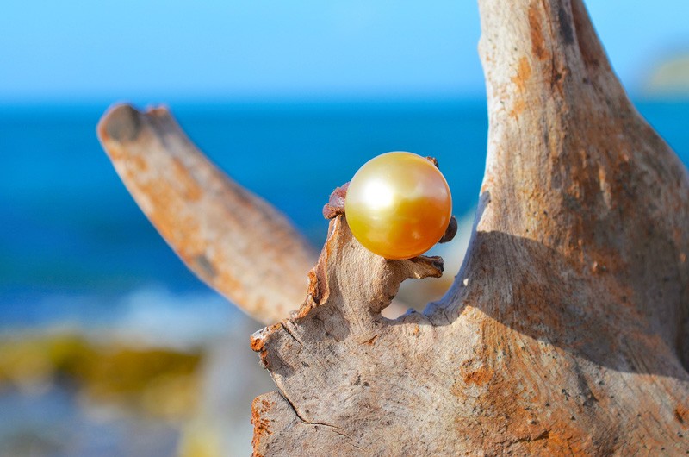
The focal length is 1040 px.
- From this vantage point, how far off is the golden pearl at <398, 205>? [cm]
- 12 cm
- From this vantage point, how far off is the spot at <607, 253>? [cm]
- 14 cm
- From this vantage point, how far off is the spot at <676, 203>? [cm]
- 15 cm
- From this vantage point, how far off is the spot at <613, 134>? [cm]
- 14 cm
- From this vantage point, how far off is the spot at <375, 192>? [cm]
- 12 cm
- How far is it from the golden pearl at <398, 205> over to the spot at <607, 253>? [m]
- 0.04 m
